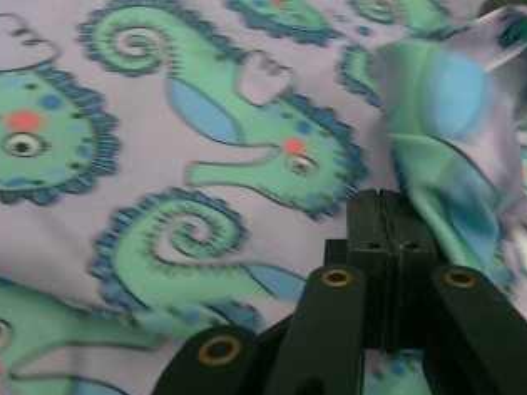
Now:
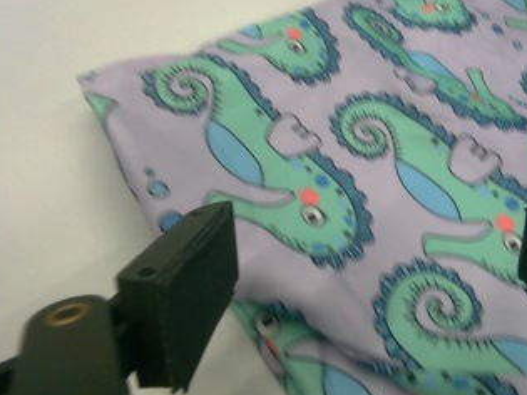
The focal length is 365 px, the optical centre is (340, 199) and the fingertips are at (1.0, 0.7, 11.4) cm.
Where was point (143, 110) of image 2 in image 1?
out of view
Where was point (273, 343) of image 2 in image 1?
out of view
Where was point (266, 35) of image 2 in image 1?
out of view
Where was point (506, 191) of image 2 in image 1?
[298, 112]
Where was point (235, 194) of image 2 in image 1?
out of view
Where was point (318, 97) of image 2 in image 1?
out of view
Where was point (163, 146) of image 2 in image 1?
out of view
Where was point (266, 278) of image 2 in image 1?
out of view
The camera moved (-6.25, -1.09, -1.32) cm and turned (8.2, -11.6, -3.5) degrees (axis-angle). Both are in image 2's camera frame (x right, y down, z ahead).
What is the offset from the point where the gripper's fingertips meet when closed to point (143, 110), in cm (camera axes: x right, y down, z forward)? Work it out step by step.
Same point in image 1: out of view, so can't triangulate
Depth by eye ≈ 14.8 cm
Right of the camera = (x − centre x) × depth ÷ focal length = (143 − 340) × 14.8 ÷ 365 = -8.0 cm
Down from the camera = (y − centre y) × depth ÷ focal length = (110 − 199) × 14.8 ÷ 365 = -3.6 cm
Offset = (right, down, depth) − fingertips = (-8.0, -3.6, 14.8) − (1.0, 0.7, 11.4) = (-9.0, -4.3, 3.4) cm
Would the fingertips close on that exact spot? no
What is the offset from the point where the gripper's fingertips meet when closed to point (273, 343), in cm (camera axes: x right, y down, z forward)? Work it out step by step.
Same point in image 1: out of view, so can't triangulate
Depth by eye ≈ 12.3 cm
Right of the camera = (x − centre x) × depth ÷ focal length = (273 − 340) × 12.3 ÷ 365 = -2.3 cm
Down from the camera = (y − centre y) × depth ÷ focal length = (343 − 199) × 12.3 ÷ 365 = 4.9 cm
Offset = (right, down, depth) − fingertips = (-2.3, 4.9, 12.3) − (1.0, 0.7, 11.4) = (-3.3, 4.2, 0.9) cm
Would the fingertips close on that exact spot? no
